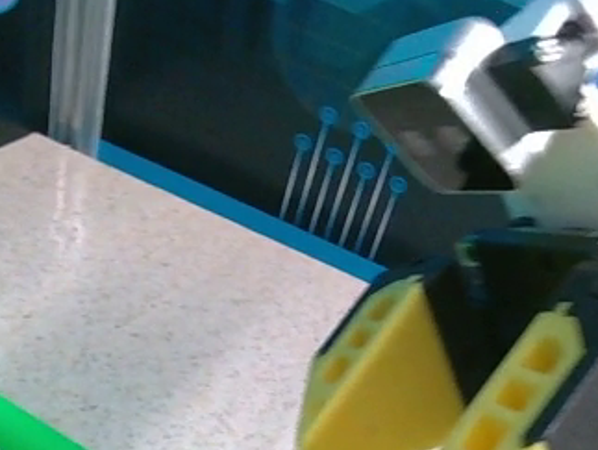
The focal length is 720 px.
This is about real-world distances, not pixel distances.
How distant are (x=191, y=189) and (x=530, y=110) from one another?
680 millimetres

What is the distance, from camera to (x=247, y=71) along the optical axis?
76.5 cm

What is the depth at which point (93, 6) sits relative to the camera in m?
0.78

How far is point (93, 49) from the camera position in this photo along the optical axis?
2.643ft

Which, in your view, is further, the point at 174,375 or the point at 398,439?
the point at 174,375

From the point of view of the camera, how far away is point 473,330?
222 millimetres

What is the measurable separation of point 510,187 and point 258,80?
1.965ft

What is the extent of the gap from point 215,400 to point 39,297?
0.560 ft

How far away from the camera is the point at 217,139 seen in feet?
2.67

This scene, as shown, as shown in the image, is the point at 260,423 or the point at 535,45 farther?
the point at 260,423

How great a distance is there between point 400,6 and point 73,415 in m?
0.45

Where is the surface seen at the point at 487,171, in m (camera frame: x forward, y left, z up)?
(0.189, -0.050, 0.014)

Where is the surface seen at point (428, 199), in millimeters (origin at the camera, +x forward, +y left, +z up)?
(738, -134, 26)

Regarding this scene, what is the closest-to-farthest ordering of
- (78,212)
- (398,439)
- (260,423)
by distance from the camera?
(398,439), (260,423), (78,212)

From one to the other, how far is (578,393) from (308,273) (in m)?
0.59

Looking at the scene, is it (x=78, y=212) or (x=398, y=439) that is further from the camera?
(x=78, y=212)

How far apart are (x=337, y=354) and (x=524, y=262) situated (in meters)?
0.06

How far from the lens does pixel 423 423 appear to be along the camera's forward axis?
21.5 cm

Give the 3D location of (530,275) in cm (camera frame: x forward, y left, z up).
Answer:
(19.8, -6.6, -1.4)

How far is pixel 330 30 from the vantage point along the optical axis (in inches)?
28.00

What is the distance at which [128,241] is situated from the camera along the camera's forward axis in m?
0.70

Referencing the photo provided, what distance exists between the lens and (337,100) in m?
0.74

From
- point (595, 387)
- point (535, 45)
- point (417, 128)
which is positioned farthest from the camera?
point (417, 128)
